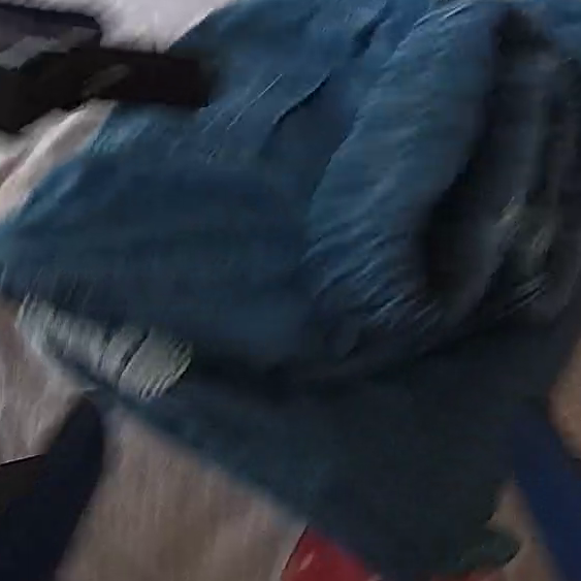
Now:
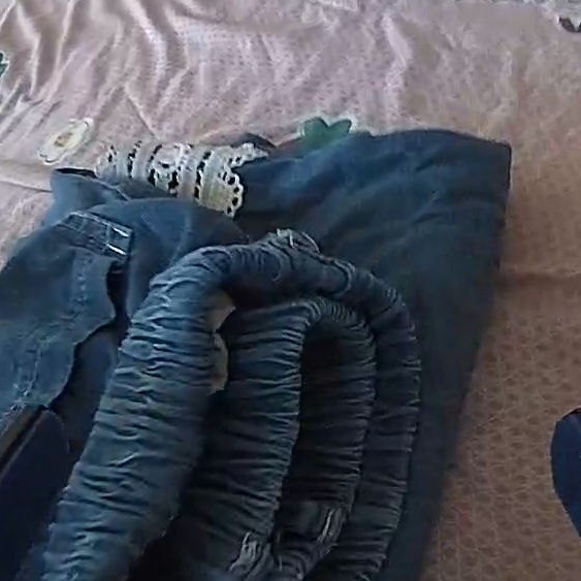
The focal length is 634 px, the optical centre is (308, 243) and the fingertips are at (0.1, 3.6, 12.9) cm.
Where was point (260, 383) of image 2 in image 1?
[518, 97]
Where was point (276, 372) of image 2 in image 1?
[529, 92]
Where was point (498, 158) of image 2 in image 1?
out of view
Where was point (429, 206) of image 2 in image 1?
out of view
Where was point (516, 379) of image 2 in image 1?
out of view
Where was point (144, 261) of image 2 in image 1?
[394, 22]
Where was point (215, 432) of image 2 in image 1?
[483, 122]
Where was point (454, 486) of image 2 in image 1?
out of view
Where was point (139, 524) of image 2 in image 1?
[441, 168]
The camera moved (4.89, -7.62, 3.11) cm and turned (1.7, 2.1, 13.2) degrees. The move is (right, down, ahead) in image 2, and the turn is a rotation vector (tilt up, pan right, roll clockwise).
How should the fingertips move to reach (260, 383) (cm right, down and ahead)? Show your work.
Match in image 1: (518, 97)
Lens distortion: large, but it mostly cancels out here
Corrected for the turn = (518, 97) rotated by (-1.7, -2.1, -13.2) degrees = (455, 77)
Disparity in y = 77 - 383 = -306 px
Pixels from centre = 77 - 243 = -166 px
Depth = (focal length * move down - pixels from centre * move ahead) / disparity = (634 * (-7.62) - (-166) * 3.11) / (-306) = (-4831.08 - (-516.26)) / (-306) = -4314.82 / (-306) = 14.1 cm
Right of the camera = (x - centre x) * depth / focal length = (260 - 308) * 14.1 / 634 = -1.1 cm
Down from the camera = (y - centre y) * depth / focal length = (383 - 243) * 14.1 / 634 = 3.1 cm
From the fingertips = (right, down, depth) - fingertips = (-1.1, 3.1, 14.1) - (0.1, 3.6, 12.9) = (-1.2, -0.5, 1.2) cm
Would the fingertips close on that exact spot? maybe
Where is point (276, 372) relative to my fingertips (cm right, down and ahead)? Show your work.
Match in image 1: (529, 92)
Lens distortion: large, but it mostly cancels out here
Corrected for the turn = (529, 92) rotated by (-1.7, -2.1, -13.2) degrees = (465, 70)
Disparity in y = 70 - 372 = -302 px
Pixels from centre = 70 - 243 = -173 px
Depth = (focal length * move down - pixels from centre * move ahead) / disparity = (634 * (-7.62) - (-173) * 3.11) / (-302) = (-4831.08 - (-538.03)) / (-302) = -4293.05 / (-302) = 14.2 cm
Right of the camera = (x - centre x) * depth / focal length = (276 - 308) * 14.2 / 634 = -0.7 cm
Down from the camera = (y - centre y) * depth / focal length = (372 - 243) * 14.2 / 634 = 2.9 cm
From the fingertips = (right, down, depth) - fingertips = (-0.7, 2.9, 14.2) - (0.1, 3.6, 12.9) = (-0.8, -0.7, 1.3) cm
Would the fingertips close on that exact spot? maybe
